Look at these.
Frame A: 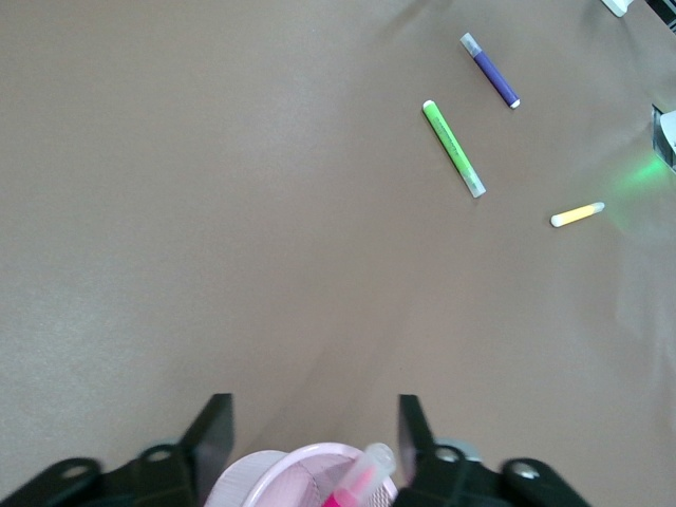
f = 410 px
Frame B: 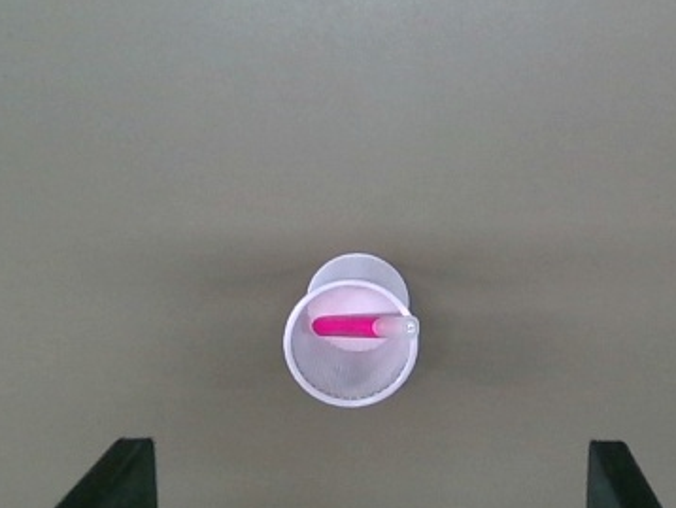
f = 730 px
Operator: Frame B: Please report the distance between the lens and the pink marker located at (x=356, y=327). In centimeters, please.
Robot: around 53.8 cm
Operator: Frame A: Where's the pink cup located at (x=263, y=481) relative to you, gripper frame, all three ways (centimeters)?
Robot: left by 2.4 cm, then down by 3.7 cm, then forward by 1.1 cm
